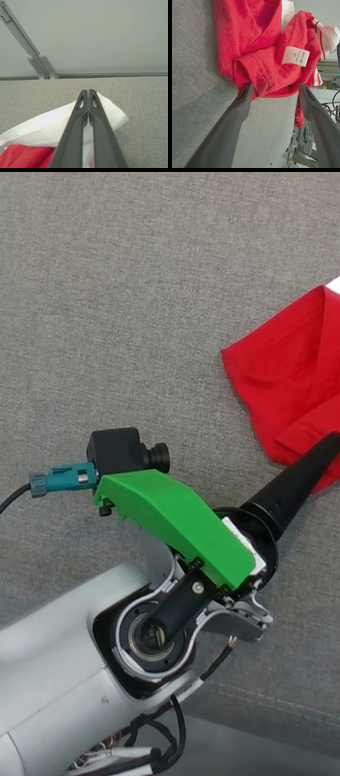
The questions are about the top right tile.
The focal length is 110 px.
1. Longest visible extent of the white label at pixel 295,56? Use meters.
0.027 meters.
2. Not the length, the width: how wide is the white label at pixel 295,56? Use meters.
0.019 meters.
3. The red hem at pixel 262,77 from the white label at pixel 295,56, distance? Use meters.
0.049 meters.
